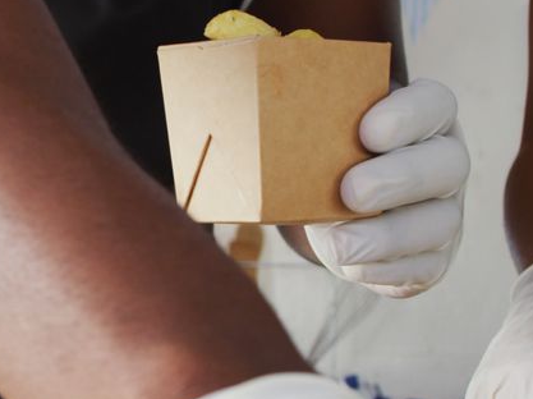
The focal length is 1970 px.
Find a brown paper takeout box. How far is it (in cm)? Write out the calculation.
Pixel: (267, 125)
Endpoints: (170, 159), (389, 81)
Size in the image = √((389 − 170)² + (159 − 81)²) = 232 px
Physical size ≈ 10.9 cm
Distance = focal length × physical size ÷ size in the image = 1970 × 10.9 ÷ 232 = 92.6 cm
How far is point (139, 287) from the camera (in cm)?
72.6
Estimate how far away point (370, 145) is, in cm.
96.7
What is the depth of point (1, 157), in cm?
75.5
